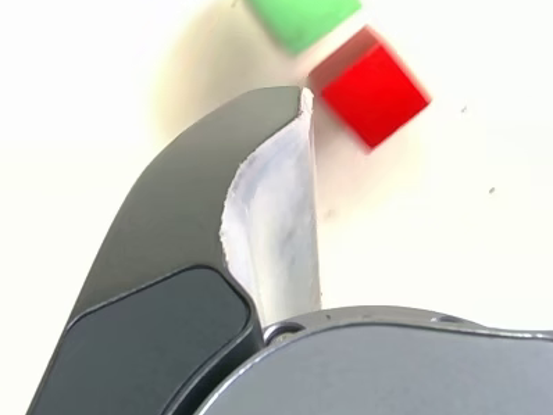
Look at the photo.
- the red cube width (real): 5.1 centimetres
- the red cube distance from lens: 25.1 centimetres
